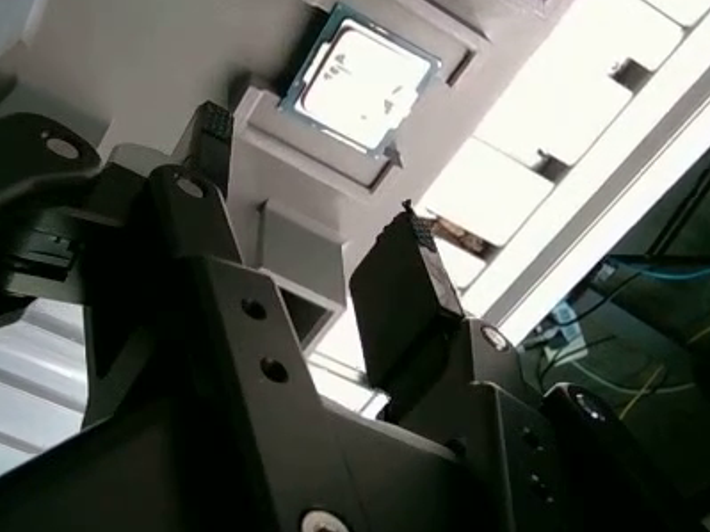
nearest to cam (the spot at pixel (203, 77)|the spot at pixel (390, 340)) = The spot at pixel (390, 340).
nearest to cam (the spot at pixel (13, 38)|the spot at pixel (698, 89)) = The spot at pixel (13, 38).
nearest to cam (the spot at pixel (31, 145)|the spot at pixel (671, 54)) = The spot at pixel (31, 145).
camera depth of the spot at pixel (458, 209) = 26.9 centimeters.
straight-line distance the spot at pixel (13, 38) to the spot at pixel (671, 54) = 21.0 centimeters.
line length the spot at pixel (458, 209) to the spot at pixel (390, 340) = 13.6 centimeters.
